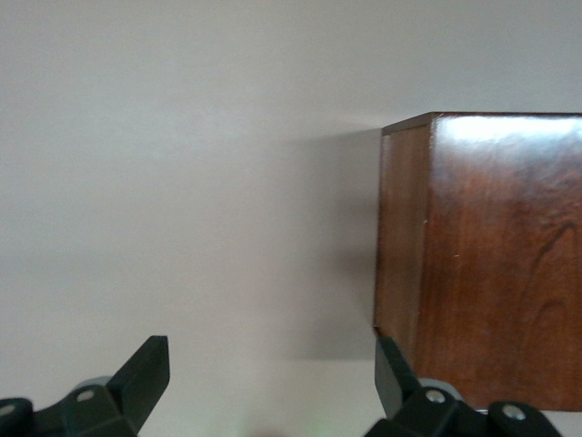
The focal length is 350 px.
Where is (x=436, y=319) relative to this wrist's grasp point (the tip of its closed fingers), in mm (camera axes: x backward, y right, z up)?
(-236, 173, -48)

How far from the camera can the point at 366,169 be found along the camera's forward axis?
22.91 inches

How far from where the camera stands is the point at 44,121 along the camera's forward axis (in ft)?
1.865

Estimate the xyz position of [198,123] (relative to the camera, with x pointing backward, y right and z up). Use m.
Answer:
(-0.569, -0.154, 0.160)

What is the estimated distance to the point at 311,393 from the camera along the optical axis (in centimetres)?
65.6

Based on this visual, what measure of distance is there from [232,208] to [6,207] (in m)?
0.384

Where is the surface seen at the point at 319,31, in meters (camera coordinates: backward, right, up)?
(-0.544, 0.040, 0.296)

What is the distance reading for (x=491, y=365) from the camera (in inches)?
16.08

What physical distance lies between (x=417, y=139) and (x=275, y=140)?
24.3 centimetres

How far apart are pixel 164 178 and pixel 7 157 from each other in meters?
0.260

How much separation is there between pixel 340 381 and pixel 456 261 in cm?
37.5

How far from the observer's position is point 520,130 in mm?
362

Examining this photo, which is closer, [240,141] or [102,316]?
[240,141]

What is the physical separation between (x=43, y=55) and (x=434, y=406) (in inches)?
27.55

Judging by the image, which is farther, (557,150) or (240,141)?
(240,141)

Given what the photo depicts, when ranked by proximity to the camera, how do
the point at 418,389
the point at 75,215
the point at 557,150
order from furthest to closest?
1. the point at 75,215
2. the point at 557,150
3. the point at 418,389

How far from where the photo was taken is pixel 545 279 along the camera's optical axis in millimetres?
389

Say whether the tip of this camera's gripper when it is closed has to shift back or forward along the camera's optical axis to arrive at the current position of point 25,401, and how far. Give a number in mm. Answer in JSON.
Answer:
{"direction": "back", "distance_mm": 58}

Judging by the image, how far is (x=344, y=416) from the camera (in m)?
0.665

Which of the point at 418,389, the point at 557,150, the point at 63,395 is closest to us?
the point at 418,389

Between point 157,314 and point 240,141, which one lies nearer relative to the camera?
point 240,141

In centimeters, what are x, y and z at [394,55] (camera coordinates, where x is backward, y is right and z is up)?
(-55.0, 15.8, 26.1)

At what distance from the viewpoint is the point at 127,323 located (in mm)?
631

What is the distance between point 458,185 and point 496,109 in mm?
286

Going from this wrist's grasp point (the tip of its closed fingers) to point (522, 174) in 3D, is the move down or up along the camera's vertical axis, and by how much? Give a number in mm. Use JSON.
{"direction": "up", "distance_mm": 113}

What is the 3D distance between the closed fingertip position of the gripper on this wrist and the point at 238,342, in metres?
0.506

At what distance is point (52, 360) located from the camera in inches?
25.35
